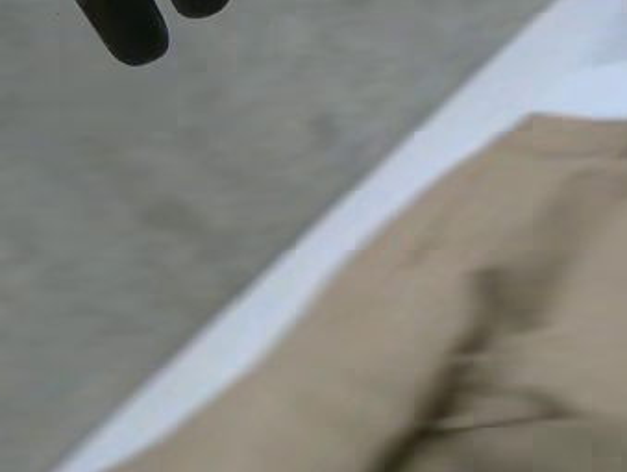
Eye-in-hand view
the depth at pixel x=126, y=313? Answer: Around 68.6 cm
which of pixel x=448, y=365 and pixel x=134, y=193 does the camera see from farther away Answer: Pixel x=134, y=193
Does pixel x=193, y=269 fall at a range of less than 40 cm from the camera? True or false? Answer: False
need distance pixel x=141, y=128 to pixel x=448, y=365 Answer: Around 42.4 cm
Give me the depth of pixel x=130, y=384. Answer: Around 69.1 cm
Are the camera and pixel x=280, y=276 separated by more than 100 cm? True or false? Answer: False
Distance from camera to pixel x=141, y=128: does it exceed 100 cm? True or false? Answer: False
